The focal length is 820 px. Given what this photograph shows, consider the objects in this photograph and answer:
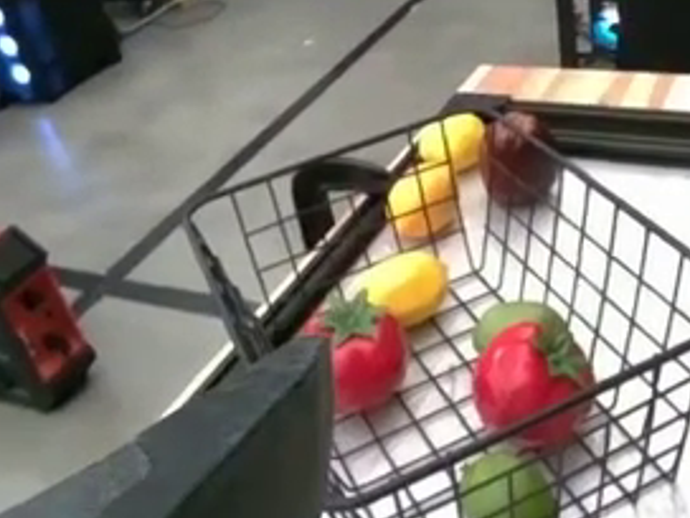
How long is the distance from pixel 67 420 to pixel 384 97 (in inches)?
63.21

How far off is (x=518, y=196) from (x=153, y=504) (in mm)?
625

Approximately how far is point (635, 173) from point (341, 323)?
1.098 ft

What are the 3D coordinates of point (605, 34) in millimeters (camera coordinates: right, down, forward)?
(733, -633, 2220)

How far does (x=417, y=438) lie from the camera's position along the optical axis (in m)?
0.503

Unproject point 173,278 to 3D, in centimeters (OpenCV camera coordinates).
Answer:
(-44.9, 4.9, 229.0)

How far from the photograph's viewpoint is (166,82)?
138.26 inches

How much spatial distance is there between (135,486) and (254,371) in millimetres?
29

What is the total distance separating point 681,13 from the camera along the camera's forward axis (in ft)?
5.676

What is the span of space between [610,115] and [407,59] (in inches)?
100.97

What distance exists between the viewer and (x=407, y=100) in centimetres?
294.3

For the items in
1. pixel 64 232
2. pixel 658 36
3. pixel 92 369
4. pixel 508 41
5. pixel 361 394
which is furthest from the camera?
pixel 508 41

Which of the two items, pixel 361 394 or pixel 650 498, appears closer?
pixel 650 498

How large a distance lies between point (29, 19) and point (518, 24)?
1953 mm

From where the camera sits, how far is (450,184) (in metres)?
0.676

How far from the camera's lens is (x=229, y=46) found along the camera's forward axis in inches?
146.56

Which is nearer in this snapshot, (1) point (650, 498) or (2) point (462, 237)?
(1) point (650, 498)

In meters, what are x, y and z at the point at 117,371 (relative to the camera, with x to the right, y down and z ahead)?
(-0.519, 0.262, 2.010)

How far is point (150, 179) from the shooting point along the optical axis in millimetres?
2813

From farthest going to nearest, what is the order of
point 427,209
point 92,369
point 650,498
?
point 92,369 > point 427,209 > point 650,498

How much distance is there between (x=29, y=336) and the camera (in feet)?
6.033

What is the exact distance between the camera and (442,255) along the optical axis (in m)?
0.648

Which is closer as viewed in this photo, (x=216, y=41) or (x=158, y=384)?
(x=158, y=384)
